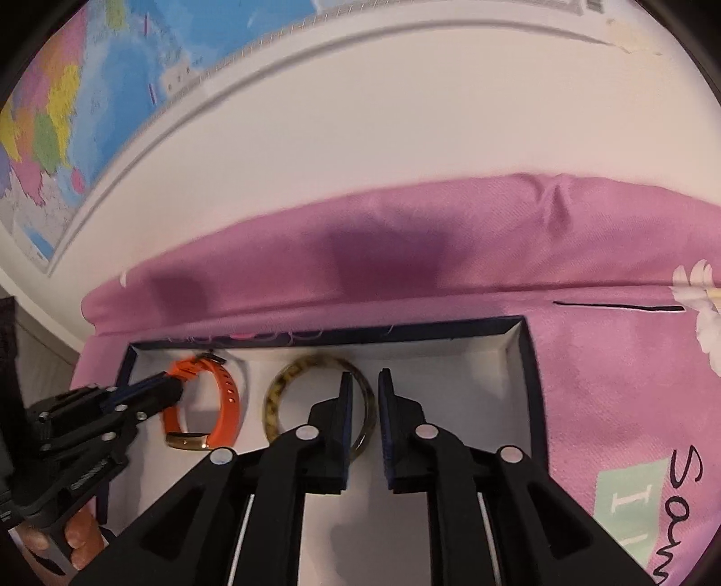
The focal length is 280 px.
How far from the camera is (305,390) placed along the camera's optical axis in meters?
0.145

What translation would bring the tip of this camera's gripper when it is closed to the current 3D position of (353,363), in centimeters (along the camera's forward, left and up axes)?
(1.0, 0.5, 1.0)

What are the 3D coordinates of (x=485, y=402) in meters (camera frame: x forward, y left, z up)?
(0.114, -0.057, -0.042)

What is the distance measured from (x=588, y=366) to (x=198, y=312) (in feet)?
1.057

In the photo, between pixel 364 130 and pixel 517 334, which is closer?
pixel 517 334

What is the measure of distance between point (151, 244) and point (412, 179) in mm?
261

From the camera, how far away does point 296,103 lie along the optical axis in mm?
117

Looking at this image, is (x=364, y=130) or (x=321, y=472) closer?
(x=321, y=472)

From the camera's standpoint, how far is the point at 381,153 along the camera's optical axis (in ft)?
0.463

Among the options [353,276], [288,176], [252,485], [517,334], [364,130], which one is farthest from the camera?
[353,276]

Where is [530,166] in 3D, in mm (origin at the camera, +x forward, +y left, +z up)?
(127, -102, 88)

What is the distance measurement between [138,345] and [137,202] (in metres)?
0.130

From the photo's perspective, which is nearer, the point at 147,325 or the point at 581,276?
the point at 581,276

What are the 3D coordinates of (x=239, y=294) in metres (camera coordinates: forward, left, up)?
(0.224, 0.107, 0.015)

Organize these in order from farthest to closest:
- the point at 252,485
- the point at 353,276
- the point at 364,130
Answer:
the point at 353,276
the point at 364,130
the point at 252,485

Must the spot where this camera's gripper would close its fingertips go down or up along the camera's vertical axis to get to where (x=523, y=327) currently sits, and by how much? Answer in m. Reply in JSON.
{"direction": "up", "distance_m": 0.030}

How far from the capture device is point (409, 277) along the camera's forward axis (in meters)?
0.182

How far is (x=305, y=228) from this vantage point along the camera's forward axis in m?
0.172

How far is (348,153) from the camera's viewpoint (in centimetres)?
14.4

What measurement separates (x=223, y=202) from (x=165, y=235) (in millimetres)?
91

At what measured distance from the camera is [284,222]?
0.577ft

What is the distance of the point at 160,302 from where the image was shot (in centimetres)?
25.7

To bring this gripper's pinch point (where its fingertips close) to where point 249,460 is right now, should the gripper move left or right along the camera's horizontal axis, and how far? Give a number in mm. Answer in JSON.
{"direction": "left", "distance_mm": 35}

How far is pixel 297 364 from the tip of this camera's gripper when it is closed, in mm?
42

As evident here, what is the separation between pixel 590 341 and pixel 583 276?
6.7 centimetres

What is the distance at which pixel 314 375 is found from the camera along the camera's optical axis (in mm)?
148

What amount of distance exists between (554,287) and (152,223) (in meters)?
0.343
